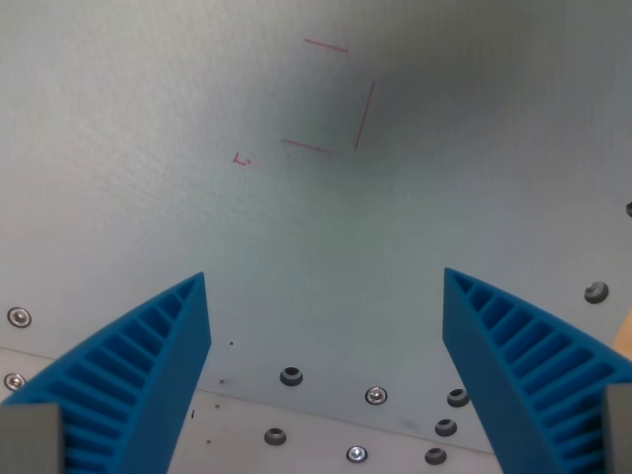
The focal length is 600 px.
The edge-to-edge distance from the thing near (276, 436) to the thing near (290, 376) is 4.2 centimeters.
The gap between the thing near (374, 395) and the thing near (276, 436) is 7.4 centimeters.
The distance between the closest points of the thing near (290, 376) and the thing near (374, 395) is 5.2 centimeters.
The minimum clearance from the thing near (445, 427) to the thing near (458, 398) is 1.3 centimeters.
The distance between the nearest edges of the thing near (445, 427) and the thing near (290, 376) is 11.6 centimeters.
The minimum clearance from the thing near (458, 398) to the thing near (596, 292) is 11.5 centimeters.
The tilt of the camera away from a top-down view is 22 deg.
